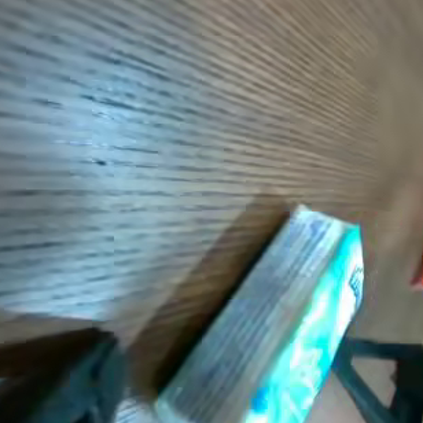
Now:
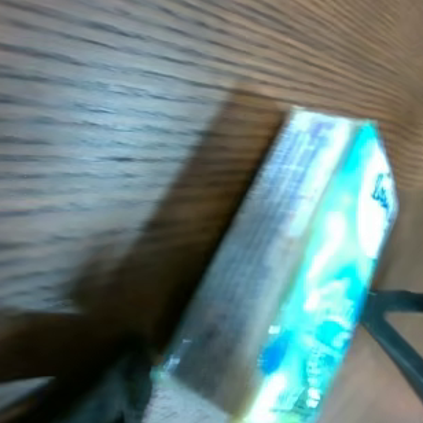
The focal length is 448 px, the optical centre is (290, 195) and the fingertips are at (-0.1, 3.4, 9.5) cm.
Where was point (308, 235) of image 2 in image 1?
[302, 305]
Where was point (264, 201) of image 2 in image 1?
[267, 273]
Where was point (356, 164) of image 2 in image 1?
[342, 256]
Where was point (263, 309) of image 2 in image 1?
[261, 358]
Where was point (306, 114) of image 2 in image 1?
[308, 212]
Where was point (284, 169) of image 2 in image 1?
[285, 250]
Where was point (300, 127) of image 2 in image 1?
[302, 220]
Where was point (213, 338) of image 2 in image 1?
[213, 378]
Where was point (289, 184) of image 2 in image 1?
[287, 263]
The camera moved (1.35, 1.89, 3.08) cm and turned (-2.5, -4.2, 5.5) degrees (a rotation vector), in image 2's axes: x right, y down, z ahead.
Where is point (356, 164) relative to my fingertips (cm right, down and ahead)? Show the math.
Match in image 1: (342, 256)
Lens distortion: small
With the camera's turn undone = (342, 256) rotated by (2.5, 4.2, -5.5) degrees = (380, 230)
Parallax in y = 230 - 164 = 66 px
Pixels from centre = 230 - 195 = 35 px
Depth = (focal length * move down - pixels from centre * move ahead) / parallax = (448 * 1.89 - 35 * 3.08) / 66 = (846.72 - 107.8) / 66 = 738.92 / 66 = 11.2 cm
Right of the camera = (x - centre x) * depth / focal length = (356 - 290) * 11.2 / 448 = 1.6 cm
Down from the camera = (y - centre y) * depth / focal length = (164 - 195) * 11.2 / 448 = -0.8 cm
From the fingertips = (right, down, depth) - fingertips = (1.6, -0.8, 11.2) - (-0.1, 3.4, 9.5) = (1.7, -4.2, 1.7) cm
Would the fingertips close on that exact spot? no
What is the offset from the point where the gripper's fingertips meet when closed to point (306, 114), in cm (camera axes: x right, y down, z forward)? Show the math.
Match in image 1: (308, 212)
Lens distortion: small
With the camera's turn undone = (308, 212) rotated by (2.5, 4.2, -5.5) degrees = (342, 189)
Parallax in y = 189 - 114 = 75 px
Pixels from centre = 189 - 195 = -6 px
Depth = (focal length * move down - pixels from centre * move ahead) / parallax = (448 * 1.89 - (-6) * 3.08) / 75 = (846.72 - (-18.48)) / 75 = 865.2 / 75 = 11.5 cm
Right of the camera = (x - centre x) * depth / focal length = (306 - 290) * 11.5 / 448 = 0.4 cm
Down from the camera = (y - centre y) * depth / focal length = (114 - 195) * 11.5 / 448 = -2.1 cm
From the fingertips = (right, down, depth) - fingertips = (0.4, -2.1, 11.5) - (-0.1, 3.4, 9.5) = (0.5, -5.5, 2.0) cm
Would the fingertips close on that exact spot? no
